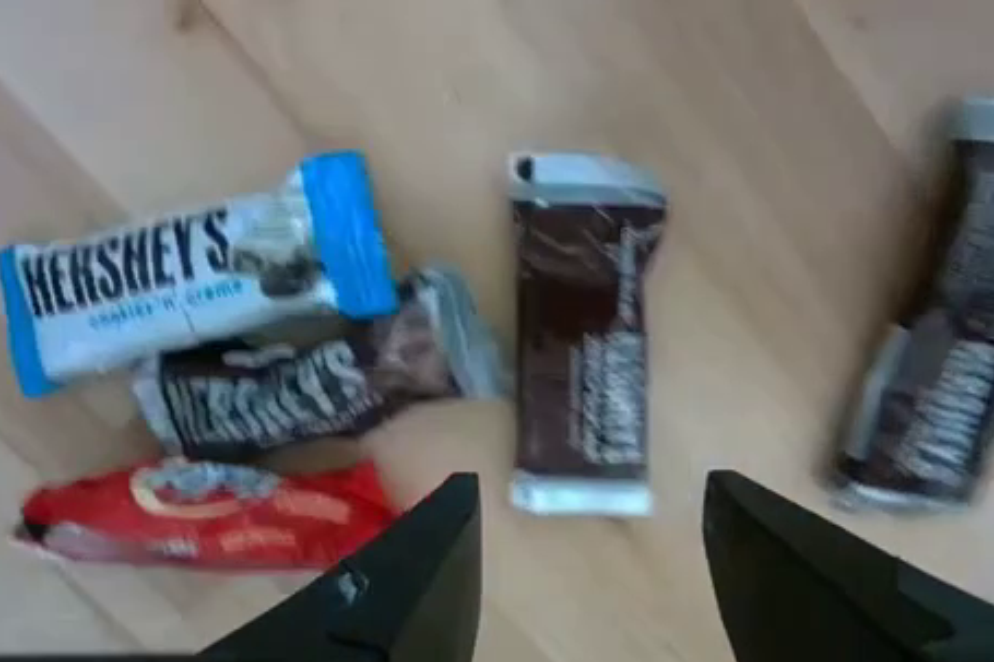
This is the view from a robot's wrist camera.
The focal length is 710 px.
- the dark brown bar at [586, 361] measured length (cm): 7.6
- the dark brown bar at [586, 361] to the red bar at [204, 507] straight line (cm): 8.8
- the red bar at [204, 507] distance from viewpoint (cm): 15.4
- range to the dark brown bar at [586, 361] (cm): 14.7
